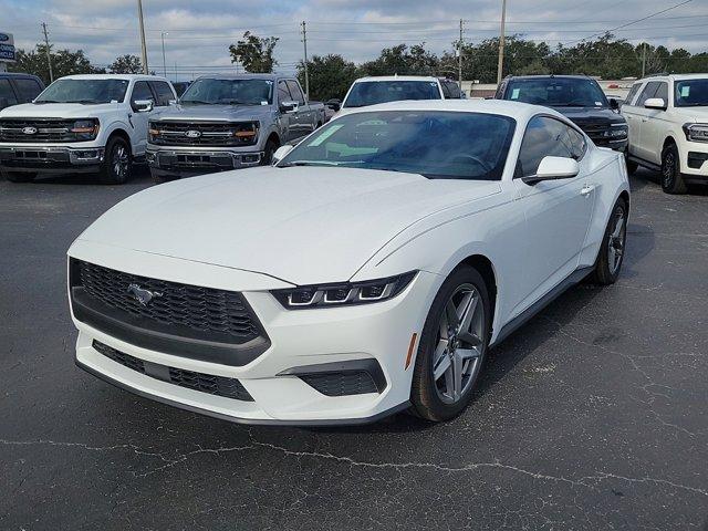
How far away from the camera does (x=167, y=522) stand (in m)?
2.67

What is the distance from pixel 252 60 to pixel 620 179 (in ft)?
207

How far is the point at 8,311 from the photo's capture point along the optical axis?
17.0 ft

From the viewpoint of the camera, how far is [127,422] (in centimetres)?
346

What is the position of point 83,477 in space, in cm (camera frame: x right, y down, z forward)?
(-117, 91, 297)

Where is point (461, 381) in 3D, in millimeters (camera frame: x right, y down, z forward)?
(548, 587, 3496)

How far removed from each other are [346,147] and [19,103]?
11.1 metres

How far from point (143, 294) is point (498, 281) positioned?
1.81 meters

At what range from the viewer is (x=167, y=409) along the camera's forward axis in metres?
3.59

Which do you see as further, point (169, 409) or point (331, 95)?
point (331, 95)

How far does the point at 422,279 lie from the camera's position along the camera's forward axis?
2957 mm

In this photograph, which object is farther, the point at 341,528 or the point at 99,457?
the point at 99,457

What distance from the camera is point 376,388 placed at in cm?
288

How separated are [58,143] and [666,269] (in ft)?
31.0

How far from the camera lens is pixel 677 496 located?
2.82 metres

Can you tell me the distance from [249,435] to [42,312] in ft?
8.56

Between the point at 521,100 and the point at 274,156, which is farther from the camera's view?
the point at 521,100

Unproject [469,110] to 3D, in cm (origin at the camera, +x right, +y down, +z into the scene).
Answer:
(77, -104, 461)

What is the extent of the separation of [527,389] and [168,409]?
6.37 ft

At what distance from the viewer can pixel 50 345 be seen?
4477 mm

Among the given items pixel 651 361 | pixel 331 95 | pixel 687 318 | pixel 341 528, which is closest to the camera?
pixel 341 528

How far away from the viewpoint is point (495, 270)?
3.59 m

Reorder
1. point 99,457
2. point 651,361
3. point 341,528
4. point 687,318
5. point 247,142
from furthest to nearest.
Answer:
point 247,142 > point 687,318 > point 651,361 > point 99,457 > point 341,528
